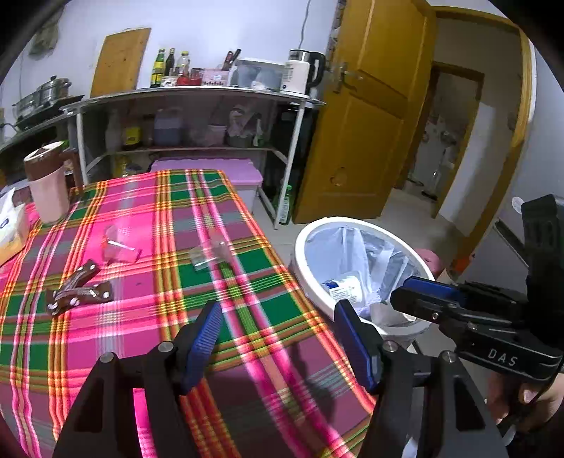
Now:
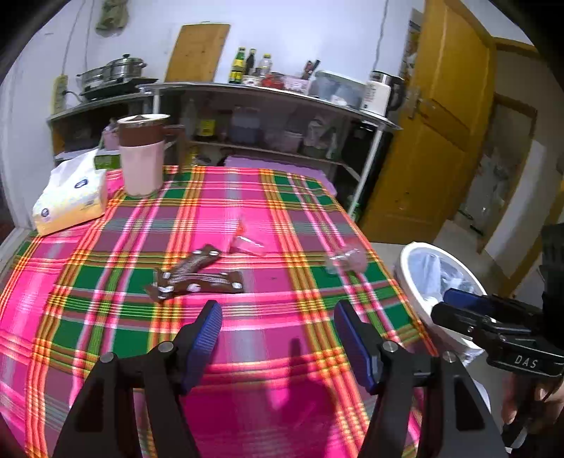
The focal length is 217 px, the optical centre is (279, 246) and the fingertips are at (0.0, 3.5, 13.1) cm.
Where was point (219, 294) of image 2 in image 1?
[94, 304]
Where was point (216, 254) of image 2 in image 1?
[93, 267]
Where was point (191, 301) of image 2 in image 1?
[74, 314]
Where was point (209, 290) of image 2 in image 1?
[86, 302]
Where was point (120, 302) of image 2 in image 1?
[32, 322]
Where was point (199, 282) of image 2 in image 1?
[77, 296]
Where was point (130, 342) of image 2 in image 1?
[38, 354]
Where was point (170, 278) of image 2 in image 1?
[55, 296]
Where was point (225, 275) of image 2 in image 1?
[96, 286]
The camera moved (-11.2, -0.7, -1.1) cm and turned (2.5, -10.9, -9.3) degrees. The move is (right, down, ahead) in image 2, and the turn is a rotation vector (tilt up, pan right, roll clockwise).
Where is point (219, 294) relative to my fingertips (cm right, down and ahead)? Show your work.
In image 1: (94, 304)
Lens distortion: too large to triangulate
Depth by eye ~ 20.6 cm
Right of the camera ~ -6.0 cm
Down from the camera ~ 4.7 cm
Offset = (right, down, depth) - fingertips = (-6.0, 4.7, 20.6) - (0.0, 3.5, 13.1) = (-6.0, 1.2, 7.5) cm
Would closing now pinch that exact spot? no
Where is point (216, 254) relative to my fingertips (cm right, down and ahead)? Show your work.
In image 1: (93, 267)
Lens distortion: too large to triangulate
Depth by eye ~ 23.4 cm
Right of the camera ~ -7.0 cm
Down from the camera ~ 0.9 cm
Offset = (right, down, depth) - fingertips = (-7.0, 0.9, 23.4) - (0.0, 3.5, 13.1) = (-7.0, -2.6, 10.3) cm
Would closing now pinch that exact spot? no
